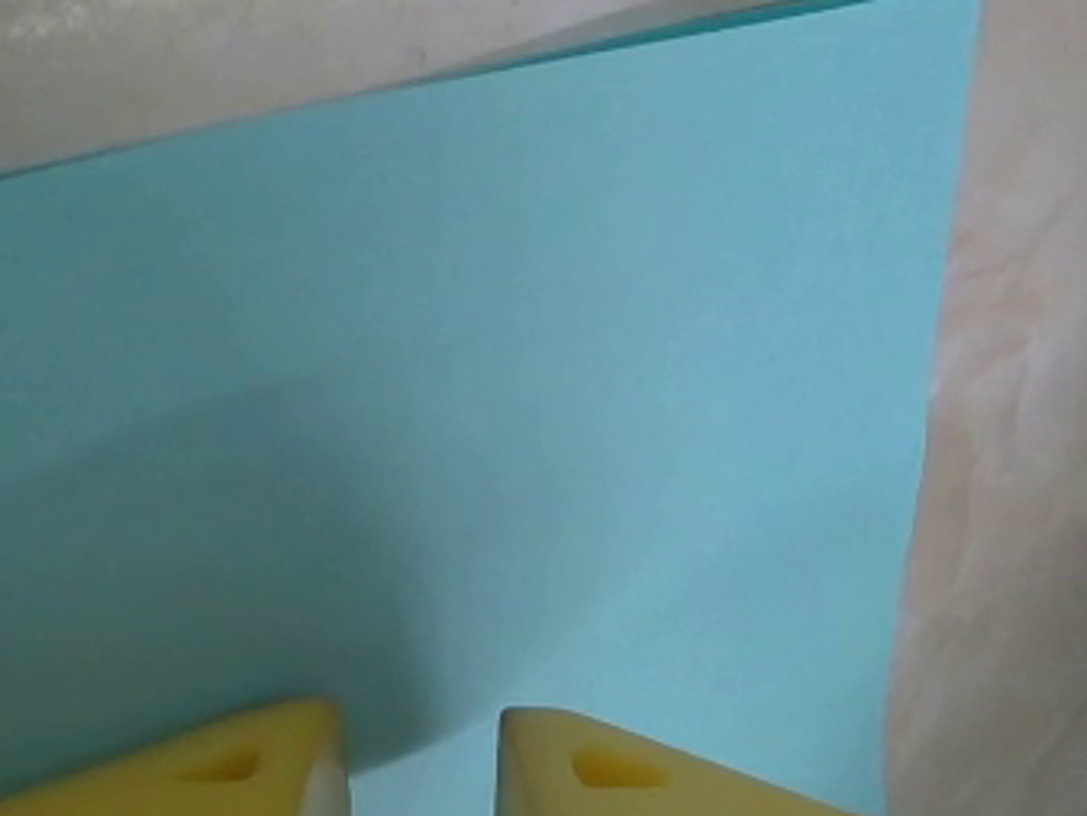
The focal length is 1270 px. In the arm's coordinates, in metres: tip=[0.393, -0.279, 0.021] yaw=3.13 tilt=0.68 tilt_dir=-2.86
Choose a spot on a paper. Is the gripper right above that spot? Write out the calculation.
Paper: pixel (443, 401)
Where the gripper would land: (380, 742)
Gap right in the picture ≈ 0.005 m
Gap up in the picture ≈ 0.027 m
Picture right, in the arm's axes = (cos(yaw), sin(yaw)) = (cos(3.13), sin(3.13)) = (-1.000, 0.012)
Picture up, in the arm's axes = (-sin(yaw), cos(yaw)) = (-0.012, -1.000)
Move = gap right × picture right + gap up × picture up = 0.005 × (-1.000, 0.012) + 0.027 × (-0.012, -1.000) = (-0.005, -0.027) m
New position = tip + move = (0.393, -0.279) + (-0.005, -0.027) = (0.388, -0.306) m
Distance to move = √((-0.005)² + (-0.027)²) = 0.027 m
Lined up (within 0.02 m)? 0.027 ≥ 0.02, so no
